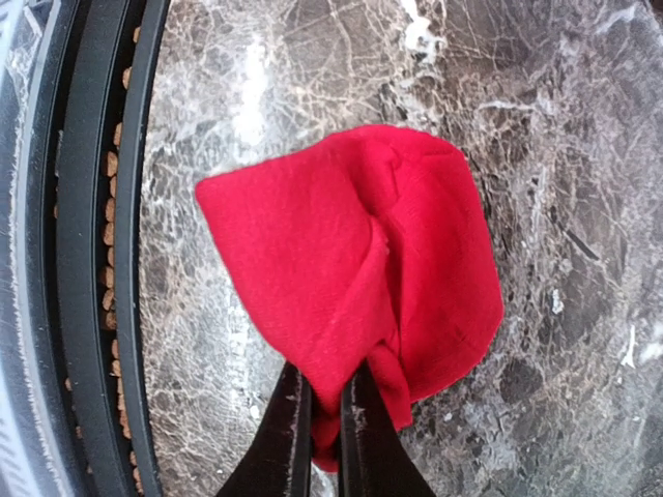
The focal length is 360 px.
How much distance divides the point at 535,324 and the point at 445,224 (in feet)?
0.162

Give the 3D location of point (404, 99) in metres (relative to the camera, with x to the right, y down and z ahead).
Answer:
(0.024, -0.043, 0.095)

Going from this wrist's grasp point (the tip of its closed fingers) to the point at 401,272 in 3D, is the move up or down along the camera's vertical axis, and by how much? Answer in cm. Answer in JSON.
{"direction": "up", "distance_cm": 2.4}

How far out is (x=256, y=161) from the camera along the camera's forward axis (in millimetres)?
100

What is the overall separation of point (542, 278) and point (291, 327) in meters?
0.079

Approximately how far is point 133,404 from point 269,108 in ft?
0.378

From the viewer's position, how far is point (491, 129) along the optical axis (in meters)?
0.093

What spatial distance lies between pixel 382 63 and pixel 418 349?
0.082 m

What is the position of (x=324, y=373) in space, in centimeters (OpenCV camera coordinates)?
(0.1, 2.5, 7.0)

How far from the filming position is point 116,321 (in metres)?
0.109

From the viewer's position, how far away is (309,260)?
70 mm

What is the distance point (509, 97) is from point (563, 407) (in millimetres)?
108

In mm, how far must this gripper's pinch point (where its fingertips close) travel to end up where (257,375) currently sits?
35

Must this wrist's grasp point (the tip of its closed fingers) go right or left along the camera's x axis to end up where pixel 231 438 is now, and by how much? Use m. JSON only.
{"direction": "left", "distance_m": 0.033}

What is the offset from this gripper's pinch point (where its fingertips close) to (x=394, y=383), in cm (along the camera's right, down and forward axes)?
(1.8, 0.5, 0.7)

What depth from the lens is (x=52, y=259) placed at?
11.1cm

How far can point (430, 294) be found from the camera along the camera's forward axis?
0.088 metres

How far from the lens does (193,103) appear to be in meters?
0.100

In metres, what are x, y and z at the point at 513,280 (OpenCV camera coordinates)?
(0.058, 0.009, 0.097)

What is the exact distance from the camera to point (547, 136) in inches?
3.60

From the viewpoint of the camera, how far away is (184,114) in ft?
0.329

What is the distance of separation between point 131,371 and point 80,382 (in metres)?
0.030
